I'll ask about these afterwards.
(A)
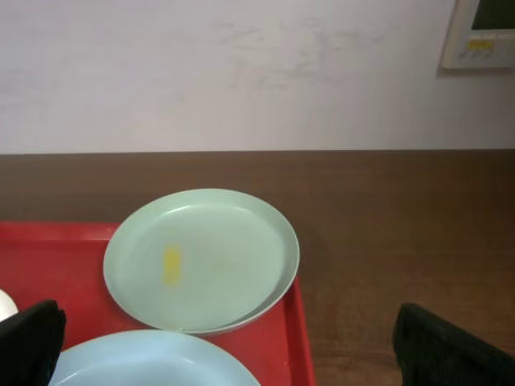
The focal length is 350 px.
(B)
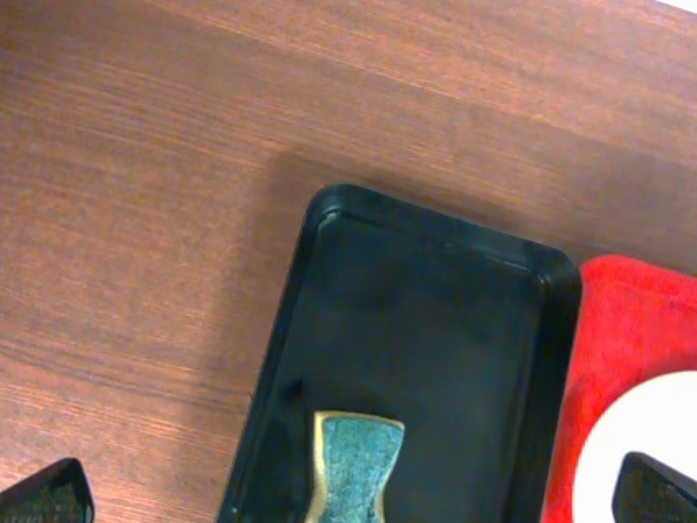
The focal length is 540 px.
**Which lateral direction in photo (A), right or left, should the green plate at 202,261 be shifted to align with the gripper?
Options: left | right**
right

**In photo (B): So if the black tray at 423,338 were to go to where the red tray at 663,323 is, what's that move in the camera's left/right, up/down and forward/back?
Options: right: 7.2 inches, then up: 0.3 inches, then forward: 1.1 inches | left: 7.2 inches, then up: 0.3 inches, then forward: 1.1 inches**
right: 7.2 inches, then up: 0.3 inches, then forward: 1.1 inches

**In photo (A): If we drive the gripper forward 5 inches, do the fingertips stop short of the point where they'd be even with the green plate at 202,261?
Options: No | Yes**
Yes

